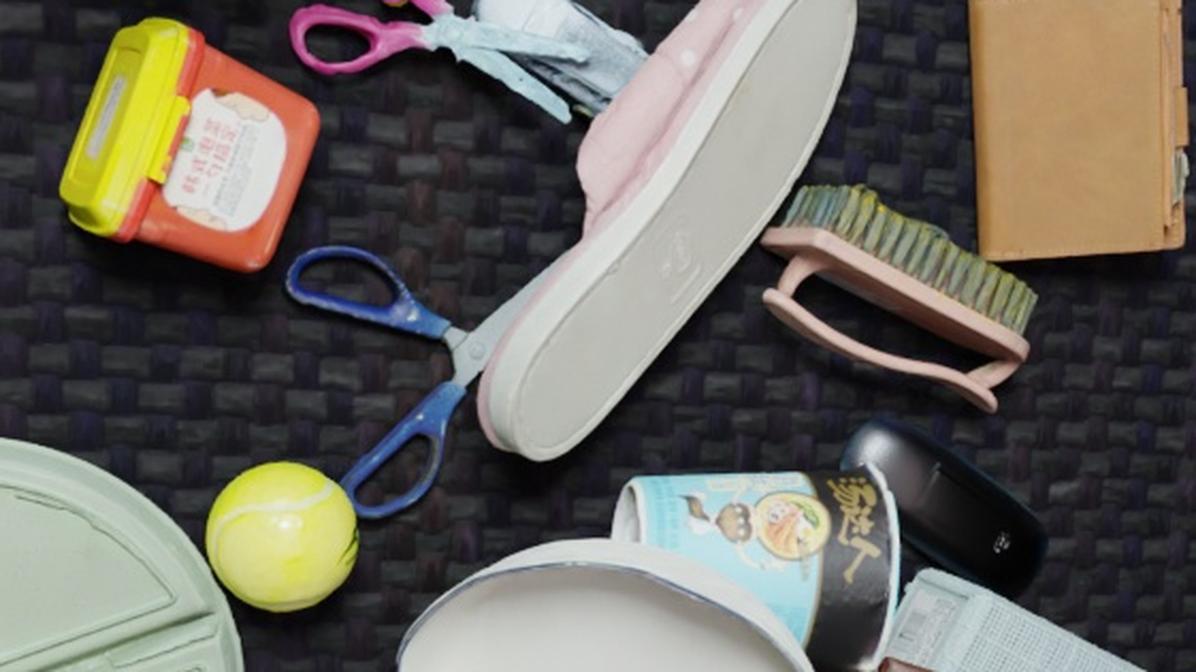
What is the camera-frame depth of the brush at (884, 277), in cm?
95.7
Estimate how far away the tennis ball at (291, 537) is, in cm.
86.1
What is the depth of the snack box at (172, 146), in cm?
81.1
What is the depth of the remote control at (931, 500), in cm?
101.1
